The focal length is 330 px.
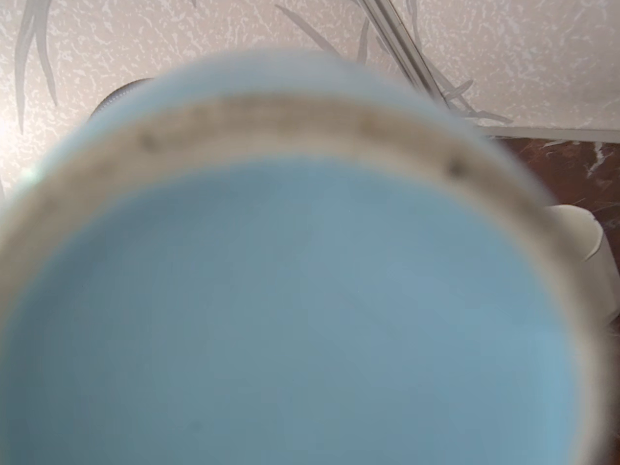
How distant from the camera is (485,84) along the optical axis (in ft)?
2.19

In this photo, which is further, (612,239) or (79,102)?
(79,102)

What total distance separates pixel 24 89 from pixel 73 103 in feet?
0.26

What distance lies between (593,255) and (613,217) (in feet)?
0.59

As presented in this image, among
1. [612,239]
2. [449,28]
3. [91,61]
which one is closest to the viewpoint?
[612,239]

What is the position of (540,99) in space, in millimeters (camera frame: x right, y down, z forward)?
(368, -202, 604)

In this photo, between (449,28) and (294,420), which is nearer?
(294,420)

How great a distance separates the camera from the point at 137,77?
59.2 cm

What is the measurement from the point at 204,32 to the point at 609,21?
585mm

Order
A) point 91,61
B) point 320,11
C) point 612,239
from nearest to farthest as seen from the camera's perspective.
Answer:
point 612,239 → point 91,61 → point 320,11

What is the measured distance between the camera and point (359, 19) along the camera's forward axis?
2.308 ft

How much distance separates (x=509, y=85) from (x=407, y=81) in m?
0.21

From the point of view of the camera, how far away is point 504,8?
53.4 cm

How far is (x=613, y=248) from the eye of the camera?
0.42 metres

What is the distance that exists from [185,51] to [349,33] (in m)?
0.33

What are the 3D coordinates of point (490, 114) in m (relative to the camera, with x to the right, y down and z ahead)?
(0.345, -0.214, 0.712)

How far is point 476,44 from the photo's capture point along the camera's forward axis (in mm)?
615

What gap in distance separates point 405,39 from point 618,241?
498mm

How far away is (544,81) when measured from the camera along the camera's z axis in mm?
575

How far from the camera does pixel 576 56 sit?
51.3cm

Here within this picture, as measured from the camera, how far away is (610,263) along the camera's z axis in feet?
1.09

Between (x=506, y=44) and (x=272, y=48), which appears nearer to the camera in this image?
(x=506, y=44)

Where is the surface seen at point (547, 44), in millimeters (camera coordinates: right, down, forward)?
(329, -247, 528)
